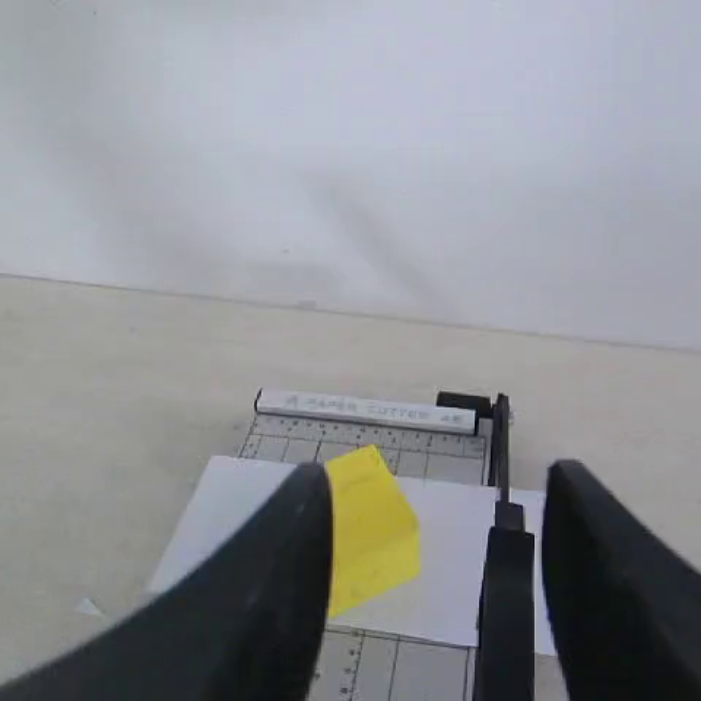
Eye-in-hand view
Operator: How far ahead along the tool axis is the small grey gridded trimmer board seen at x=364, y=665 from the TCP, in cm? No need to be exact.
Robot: 21 cm.
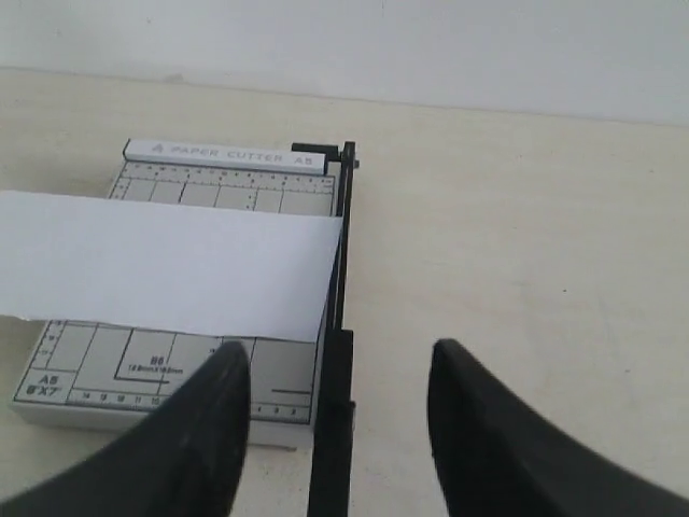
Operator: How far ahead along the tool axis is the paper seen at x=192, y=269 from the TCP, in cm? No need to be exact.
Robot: 24 cm.
